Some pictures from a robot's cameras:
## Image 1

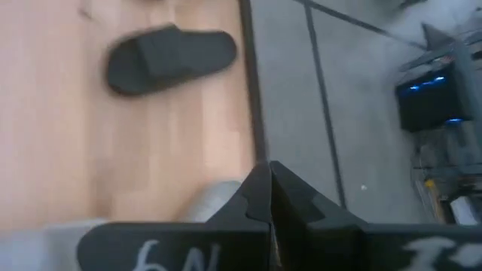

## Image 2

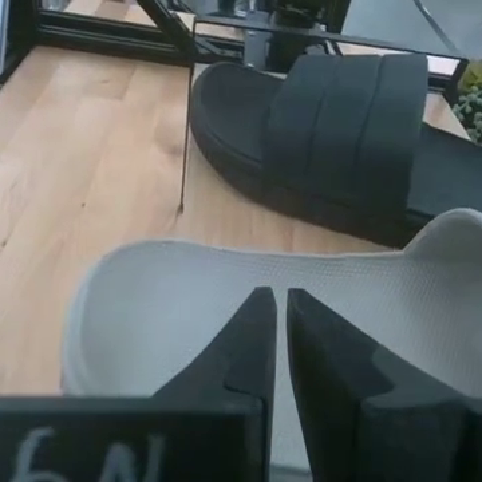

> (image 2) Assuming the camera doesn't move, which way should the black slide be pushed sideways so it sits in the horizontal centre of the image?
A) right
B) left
B)
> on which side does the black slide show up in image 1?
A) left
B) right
A)
